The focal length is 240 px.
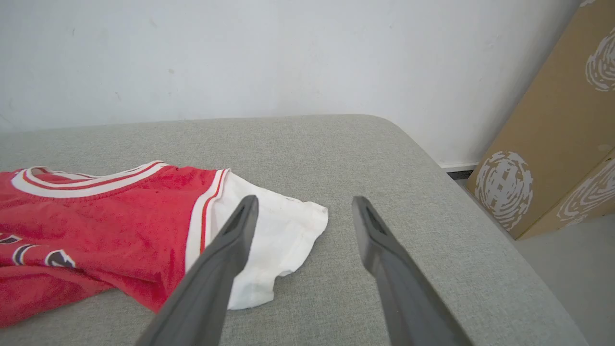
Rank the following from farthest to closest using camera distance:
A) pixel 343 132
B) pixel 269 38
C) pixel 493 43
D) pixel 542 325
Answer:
pixel 493 43 → pixel 269 38 → pixel 343 132 → pixel 542 325

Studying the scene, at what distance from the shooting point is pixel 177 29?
1.460ft

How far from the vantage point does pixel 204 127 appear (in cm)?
39.8

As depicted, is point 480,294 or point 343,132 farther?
point 343,132

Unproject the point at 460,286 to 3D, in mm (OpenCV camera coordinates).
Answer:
(145, 107, 217)

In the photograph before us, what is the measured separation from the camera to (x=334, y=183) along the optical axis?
29.8 centimetres

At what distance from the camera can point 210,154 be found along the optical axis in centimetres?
32.7

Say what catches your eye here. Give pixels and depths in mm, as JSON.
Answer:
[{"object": "white wall", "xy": [239, 56], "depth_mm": 495}, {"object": "cardboard box", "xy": [553, 144], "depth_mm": 538}]

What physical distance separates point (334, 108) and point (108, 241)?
0.53 meters

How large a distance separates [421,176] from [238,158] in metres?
0.26

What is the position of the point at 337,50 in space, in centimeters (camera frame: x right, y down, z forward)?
(7.0, -26.5, 51.7)

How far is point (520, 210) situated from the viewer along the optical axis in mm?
634

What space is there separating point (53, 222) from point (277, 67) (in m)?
0.46

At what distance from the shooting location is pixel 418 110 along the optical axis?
64.9 cm

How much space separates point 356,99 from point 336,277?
49.1cm

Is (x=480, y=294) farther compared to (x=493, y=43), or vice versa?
(x=493, y=43)

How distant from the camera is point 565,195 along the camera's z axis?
1.727ft

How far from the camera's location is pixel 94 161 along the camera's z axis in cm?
30.2
